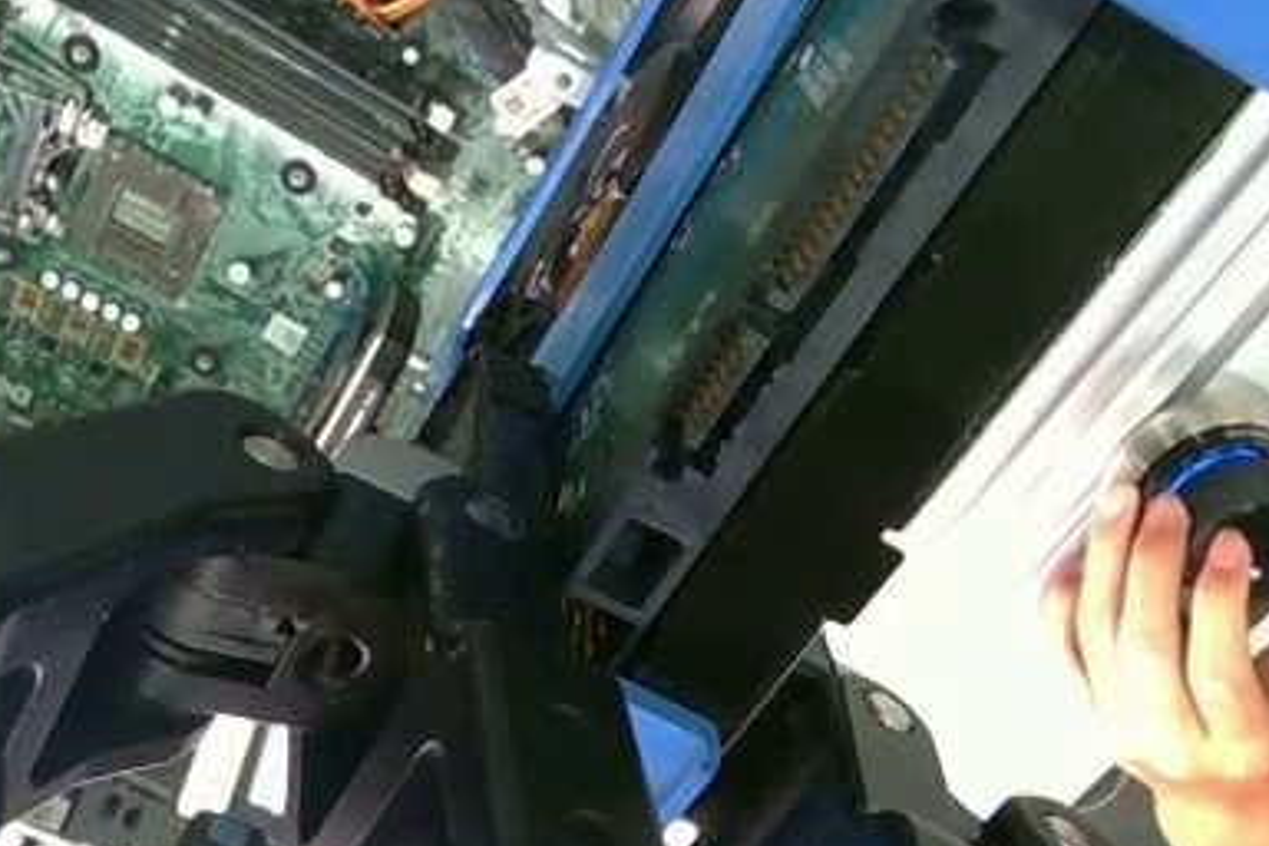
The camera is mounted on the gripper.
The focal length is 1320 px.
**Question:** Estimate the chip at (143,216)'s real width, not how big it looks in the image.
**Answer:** about 0.041m

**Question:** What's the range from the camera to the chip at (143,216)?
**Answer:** about 0.429m

